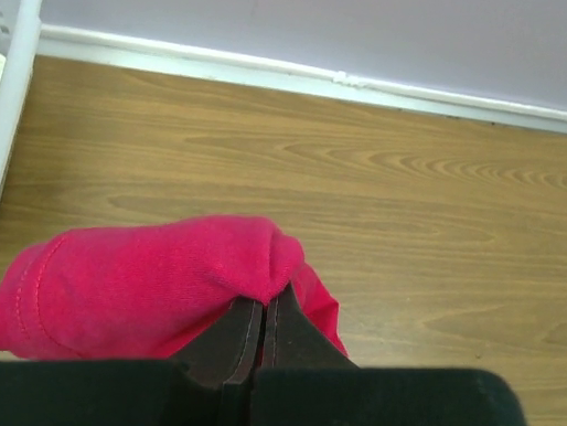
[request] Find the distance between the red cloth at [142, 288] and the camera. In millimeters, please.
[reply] around 123 mm
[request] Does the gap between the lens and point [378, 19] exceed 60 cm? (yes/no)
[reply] no
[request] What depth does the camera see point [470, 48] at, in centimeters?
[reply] around 44.9 cm
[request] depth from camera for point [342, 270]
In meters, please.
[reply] around 0.415 m
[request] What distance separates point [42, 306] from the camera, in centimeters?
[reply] around 12.7 cm
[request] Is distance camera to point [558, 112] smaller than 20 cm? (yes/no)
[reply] no
